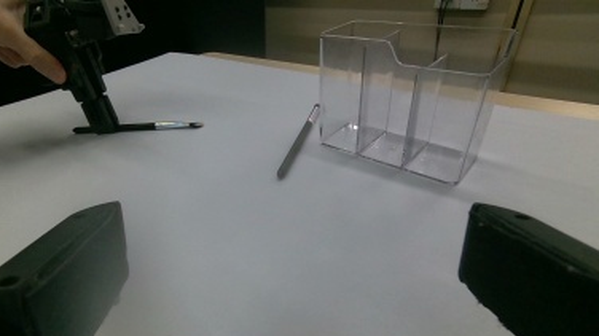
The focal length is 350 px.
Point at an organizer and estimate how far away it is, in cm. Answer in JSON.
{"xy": [411, 75], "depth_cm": 24.4}
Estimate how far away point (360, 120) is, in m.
0.291
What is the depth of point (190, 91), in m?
0.493
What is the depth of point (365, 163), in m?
0.303
